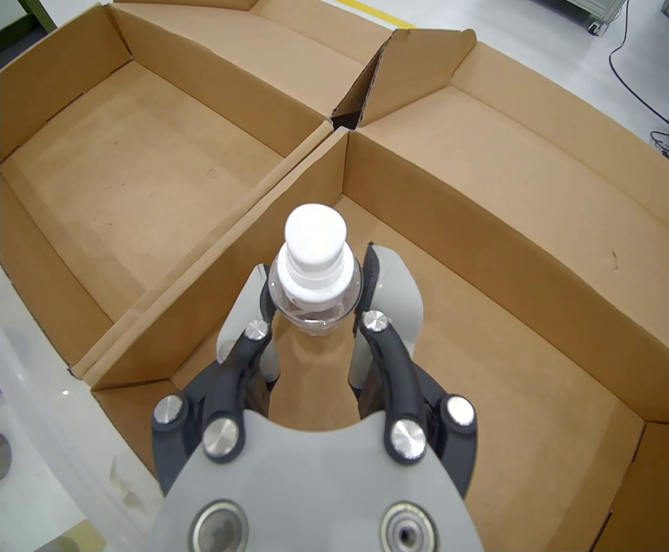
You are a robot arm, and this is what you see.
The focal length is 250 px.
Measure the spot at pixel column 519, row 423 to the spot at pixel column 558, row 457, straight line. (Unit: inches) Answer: 1.5 in.
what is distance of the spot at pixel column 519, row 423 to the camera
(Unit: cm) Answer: 16.3 cm.
